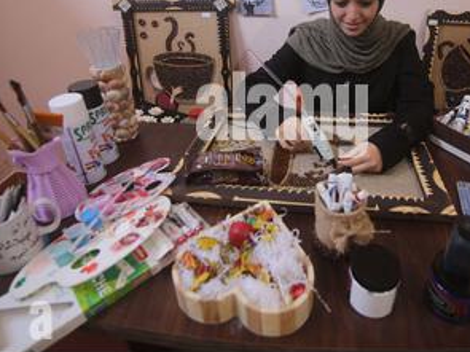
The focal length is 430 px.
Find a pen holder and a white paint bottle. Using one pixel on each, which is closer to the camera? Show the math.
Pen holder: at (50, 180), depth ≈ 71.6 cm
White paint bottle: at (78, 137), depth ≈ 79.4 cm
Comparison: 71.6 < 79.4
Answer: pen holder
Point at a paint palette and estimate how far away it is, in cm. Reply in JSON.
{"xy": [93, 252], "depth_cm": 65.1}
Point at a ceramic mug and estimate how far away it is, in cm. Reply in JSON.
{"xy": [11, 236], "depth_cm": 63.1}
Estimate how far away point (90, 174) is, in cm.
82.5
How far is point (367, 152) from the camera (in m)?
0.839
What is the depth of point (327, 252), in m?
0.652
